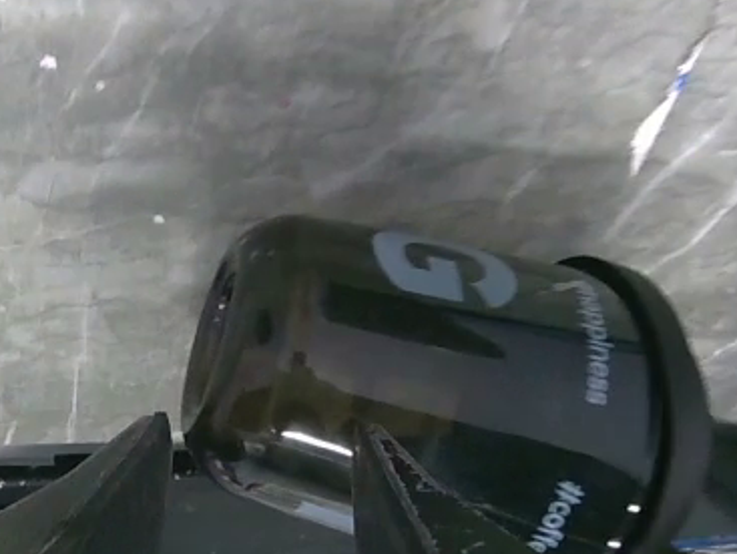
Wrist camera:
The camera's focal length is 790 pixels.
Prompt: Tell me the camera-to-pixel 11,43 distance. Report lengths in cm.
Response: Pixel 11,43 sits about 15.6 centimetres away.

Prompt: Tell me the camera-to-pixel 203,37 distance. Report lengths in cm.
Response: Pixel 203,37 sits about 16.6 centimetres away.

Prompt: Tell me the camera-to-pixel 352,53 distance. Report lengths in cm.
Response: Pixel 352,53 sits about 17.8 centimetres away.

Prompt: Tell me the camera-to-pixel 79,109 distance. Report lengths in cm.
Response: Pixel 79,109 sits about 16.8 centimetres away.

